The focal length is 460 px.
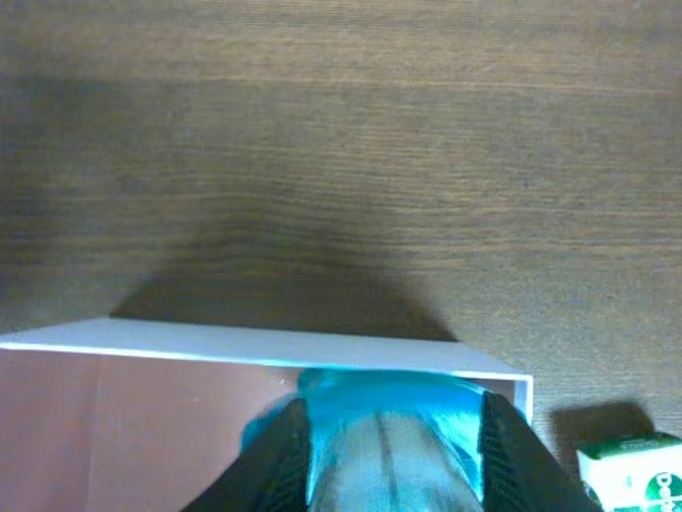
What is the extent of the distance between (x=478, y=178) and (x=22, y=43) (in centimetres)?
25.9

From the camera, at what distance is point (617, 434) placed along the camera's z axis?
25.4 centimetres

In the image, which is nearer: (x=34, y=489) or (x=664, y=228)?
(x=34, y=489)

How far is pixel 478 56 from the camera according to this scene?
26.3cm

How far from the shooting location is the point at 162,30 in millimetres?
261

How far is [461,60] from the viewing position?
26.3 cm

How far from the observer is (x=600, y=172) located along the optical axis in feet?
0.857

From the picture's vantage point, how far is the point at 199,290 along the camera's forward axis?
9.98 inches

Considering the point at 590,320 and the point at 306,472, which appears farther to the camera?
the point at 590,320

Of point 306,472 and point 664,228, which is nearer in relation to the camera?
point 306,472

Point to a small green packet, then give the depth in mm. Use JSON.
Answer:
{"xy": [637, 470], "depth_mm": 226}

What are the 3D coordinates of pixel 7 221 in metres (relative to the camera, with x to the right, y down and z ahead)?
(-0.175, -0.018, 0.256)

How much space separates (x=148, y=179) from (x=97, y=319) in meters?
0.078

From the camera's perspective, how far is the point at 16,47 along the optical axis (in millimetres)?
259

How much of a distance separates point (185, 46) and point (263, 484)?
0.843 ft

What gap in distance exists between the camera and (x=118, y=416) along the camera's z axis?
0.819 feet

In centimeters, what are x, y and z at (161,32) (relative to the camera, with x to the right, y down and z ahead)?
(-9.9, -12.4, 26.1)

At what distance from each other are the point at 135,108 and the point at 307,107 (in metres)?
0.093

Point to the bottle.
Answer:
(390, 425)
